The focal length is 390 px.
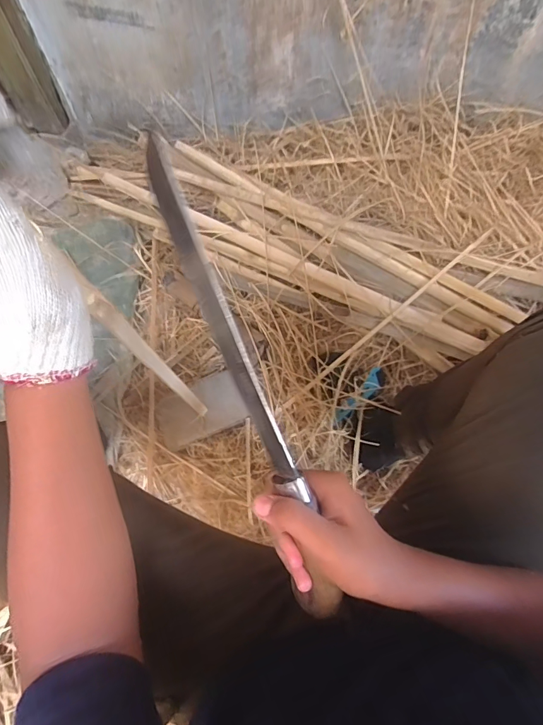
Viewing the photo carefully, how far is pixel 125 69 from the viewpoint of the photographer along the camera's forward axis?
2.948ft

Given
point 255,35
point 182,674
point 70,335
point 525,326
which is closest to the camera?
point 70,335

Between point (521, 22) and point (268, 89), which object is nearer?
point (521, 22)

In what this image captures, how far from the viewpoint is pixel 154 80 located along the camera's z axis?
2.962 feet

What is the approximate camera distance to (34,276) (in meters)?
0.20

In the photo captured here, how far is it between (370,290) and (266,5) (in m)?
0.51

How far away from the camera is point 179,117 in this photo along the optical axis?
96.8 cm

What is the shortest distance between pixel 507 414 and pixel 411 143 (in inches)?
23.24

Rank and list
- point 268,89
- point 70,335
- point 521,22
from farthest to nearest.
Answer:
1. point 268,89
2. point 521,22
3. point 70,335

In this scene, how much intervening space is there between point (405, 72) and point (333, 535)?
824 millimetres

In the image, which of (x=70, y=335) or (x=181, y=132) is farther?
(x=181, y=132)

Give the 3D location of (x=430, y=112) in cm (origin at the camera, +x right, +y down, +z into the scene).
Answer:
(27.7, -43.4, 75.3)

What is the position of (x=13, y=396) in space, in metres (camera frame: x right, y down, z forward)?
(-0.157, 0.021, 0.230)

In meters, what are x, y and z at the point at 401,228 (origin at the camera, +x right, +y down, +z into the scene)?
(0.244, -0.249, 0.787)

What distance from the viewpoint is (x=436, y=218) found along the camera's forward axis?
77.0 cm

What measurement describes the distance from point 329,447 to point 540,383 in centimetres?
36.8

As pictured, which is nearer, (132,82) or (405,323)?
(405,323)

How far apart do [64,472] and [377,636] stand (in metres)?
0.28

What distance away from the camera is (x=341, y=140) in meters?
0.86

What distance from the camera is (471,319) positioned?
27.70 inches

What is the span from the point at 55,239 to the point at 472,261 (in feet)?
2.77

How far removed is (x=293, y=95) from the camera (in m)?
0.85

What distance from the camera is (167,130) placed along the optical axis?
1004mm
